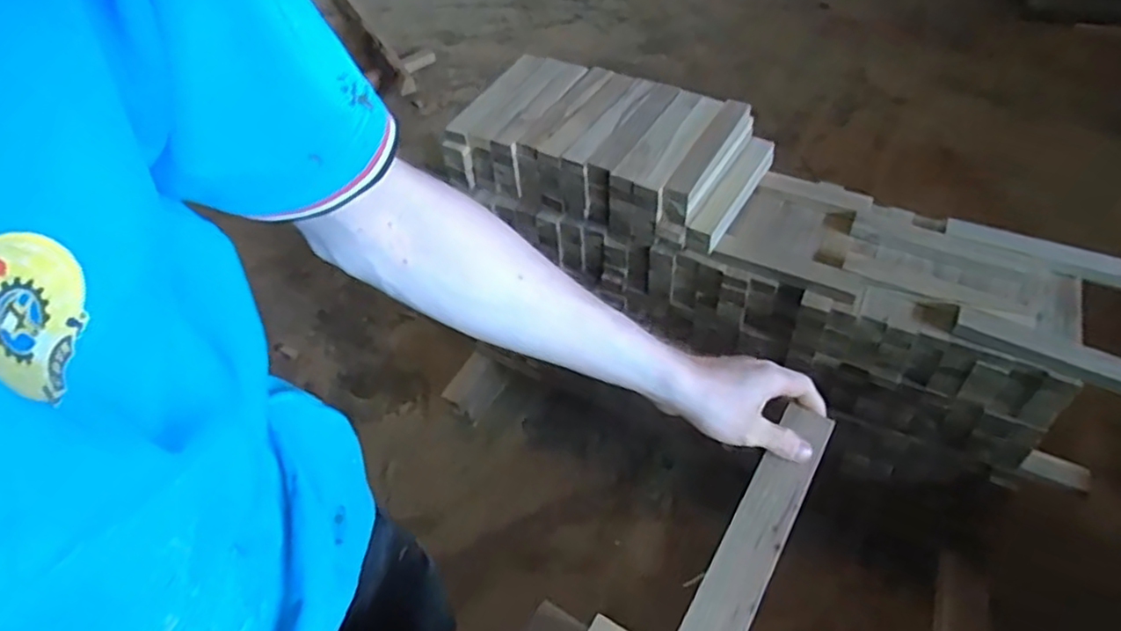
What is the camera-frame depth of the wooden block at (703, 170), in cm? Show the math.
Edge pixels: (748, 104), (667, 218)
Real size parallel to the image plane ≈ 20.8 cm
Apparent size = √((748 − 667)² + (218 − 104)²) = 140 px
Focal length ≈ 680 px
Depth = focal length × real size / apparent size = 680 × 20.8 / 140 = 101.0 cm
